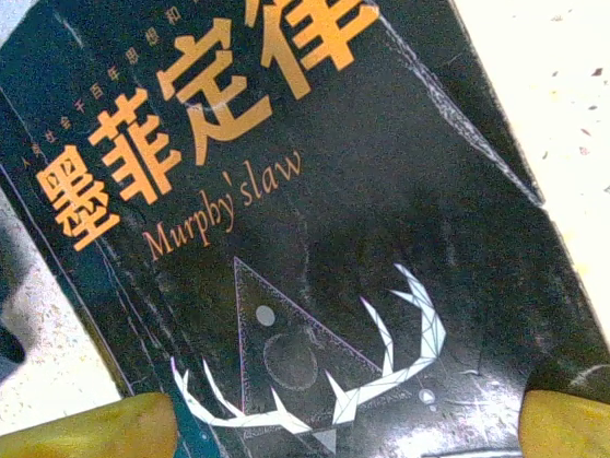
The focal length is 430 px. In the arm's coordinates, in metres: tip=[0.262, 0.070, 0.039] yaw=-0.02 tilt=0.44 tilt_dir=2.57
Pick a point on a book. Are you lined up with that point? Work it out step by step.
Book: at (255, 183)
Where the gripper would land: (376, 370)
Offset right in the picture ≈ -0.033 m
Offset up in the picture ≈ 0.047 m
Picture right, in the arm's axes = (cos(yaw), sin(yaw)) = (cos(-0.02), sin(-0.02)) = (1.000, -0.020)
Picture up, in the arm's axes = (-sin(yaw), cos(yaw)) = (0.020, 1.000)
Move = offset right × picture right + offset up × picture up = -0.033 × (1.000, -0.020) + 0.047 × (0.020, 1.000) = (-0.032, 0.048) m
Target = tip + move = (0.262, 0.070) + (-0.032, 0.048) = (0.230, 0.118) m
Distance to move = √((-0.032)² + 0.048²) = 0.058 m
Lined up (within 0.02 m)? 0.058 ≥ 0.02, so no
